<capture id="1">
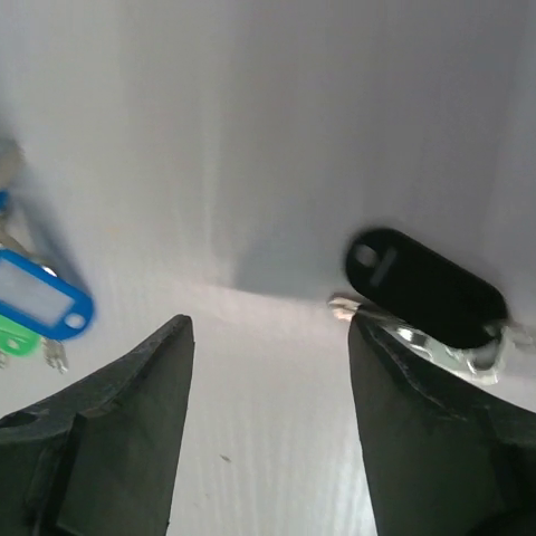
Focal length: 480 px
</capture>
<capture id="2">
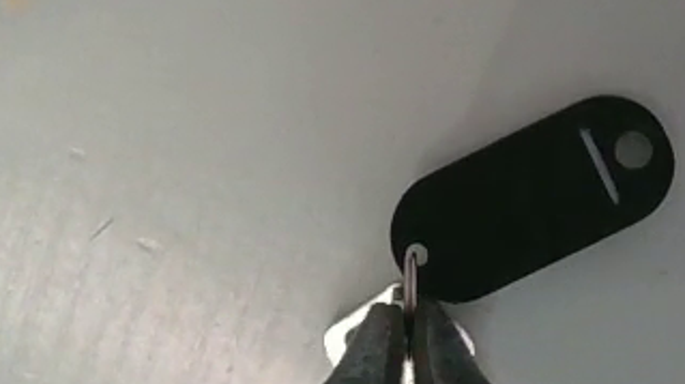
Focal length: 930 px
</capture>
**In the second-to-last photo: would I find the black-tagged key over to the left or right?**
right

